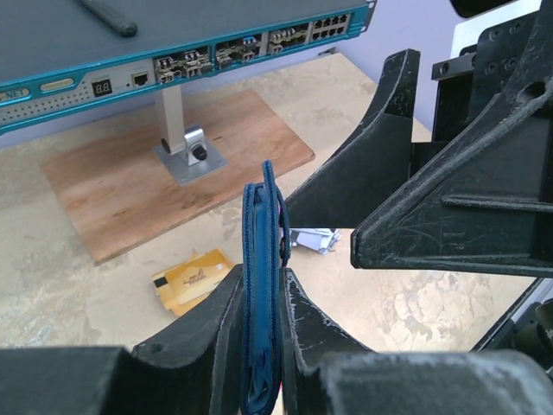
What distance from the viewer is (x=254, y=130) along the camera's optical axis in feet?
2.465

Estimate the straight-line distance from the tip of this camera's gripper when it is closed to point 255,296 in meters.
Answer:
0.037

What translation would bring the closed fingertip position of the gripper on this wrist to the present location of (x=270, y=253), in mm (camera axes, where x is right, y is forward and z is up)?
(3, -32, 11)

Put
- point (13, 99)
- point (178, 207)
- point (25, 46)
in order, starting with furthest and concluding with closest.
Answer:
point (178, 207) > point (25, 46) > point (13, 99)

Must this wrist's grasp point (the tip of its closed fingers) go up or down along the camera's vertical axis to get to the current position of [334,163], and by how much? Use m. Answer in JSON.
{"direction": "up", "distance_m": 0.048}

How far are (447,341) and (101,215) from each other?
0.578m

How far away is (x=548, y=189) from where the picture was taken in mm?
133

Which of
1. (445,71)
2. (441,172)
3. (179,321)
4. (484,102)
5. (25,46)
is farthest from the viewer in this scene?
(25,46)

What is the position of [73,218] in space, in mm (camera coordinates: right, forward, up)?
(-309, 569, -17)

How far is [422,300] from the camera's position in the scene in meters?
0.613

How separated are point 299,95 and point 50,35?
1.970 ft

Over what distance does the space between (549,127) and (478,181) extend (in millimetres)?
35

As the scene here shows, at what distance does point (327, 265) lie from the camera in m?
0.616

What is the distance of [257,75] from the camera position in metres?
0.874

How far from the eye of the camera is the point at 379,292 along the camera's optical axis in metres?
0.605

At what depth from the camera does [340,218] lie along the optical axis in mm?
193

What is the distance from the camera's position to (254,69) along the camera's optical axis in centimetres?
86.4

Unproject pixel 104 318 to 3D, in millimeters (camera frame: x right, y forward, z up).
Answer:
(-234, 504, -151)

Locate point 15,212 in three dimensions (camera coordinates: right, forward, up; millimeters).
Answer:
(-396, 567, -7)

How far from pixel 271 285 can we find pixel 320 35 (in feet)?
1.395

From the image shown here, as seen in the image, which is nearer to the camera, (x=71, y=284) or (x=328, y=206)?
(x=328, y=206)

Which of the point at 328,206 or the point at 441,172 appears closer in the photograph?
the point at 441,172

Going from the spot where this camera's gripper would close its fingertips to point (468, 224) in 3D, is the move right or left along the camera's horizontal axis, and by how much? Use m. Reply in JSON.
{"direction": "right", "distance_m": 0.073}

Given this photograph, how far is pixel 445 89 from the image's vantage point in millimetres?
205

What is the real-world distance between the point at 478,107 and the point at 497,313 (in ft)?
1.916

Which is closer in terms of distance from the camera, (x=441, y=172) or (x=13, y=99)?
(x=441, y=172)

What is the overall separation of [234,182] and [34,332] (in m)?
0.366
